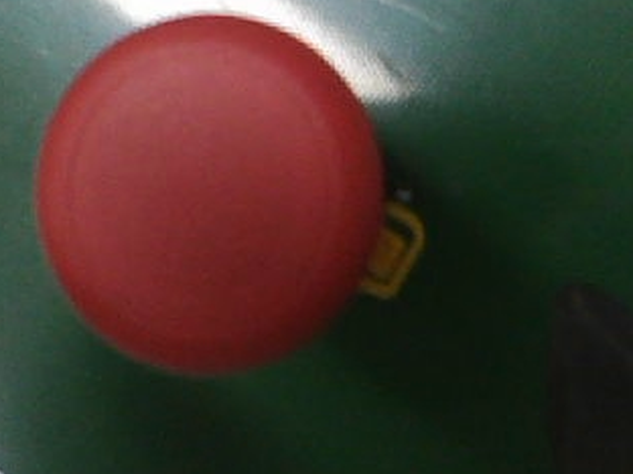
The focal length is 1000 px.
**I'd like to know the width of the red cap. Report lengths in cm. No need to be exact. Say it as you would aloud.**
four centimetres

